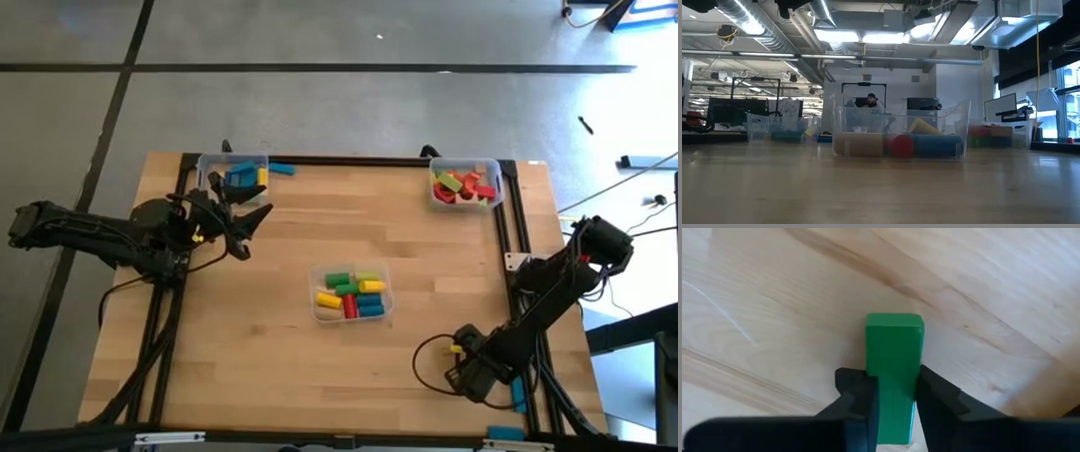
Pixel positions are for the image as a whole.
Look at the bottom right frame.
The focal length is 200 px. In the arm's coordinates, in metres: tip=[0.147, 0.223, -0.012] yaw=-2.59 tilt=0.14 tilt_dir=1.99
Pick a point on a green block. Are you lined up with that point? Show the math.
Green block: at (893, 353)
Where the gripper would land: (900, 375)
Offset right in the picture ≈ -0.005 m
Offset up in the picture ≈ 0.024 m
Picture right, in the arm's axes = (cos(yaw), sin(yaw)) = (cos(-2.59), sin(-2.59)) = (-0.852, -0.524)
Picture up, in the arm's axes = (-sin(yaw), cos(yaw)) = (0.524, -0.852)
Move = offset right * picture right + offset up * picture up = -0.005 * (-0.852, -0.524) + 0.024 * (0.524, -0.852) = (0.017, -0.018) m
Target = tip + move = (0.147, 0.223) + (0.017, -0.018) = (0.164, 0.205) m
Distance to move = sqrt(0.017^2 + (-0.018)^2) = 0.025 m
Lined up (within 0.02 m)? 0.025 >= 0.02, so no
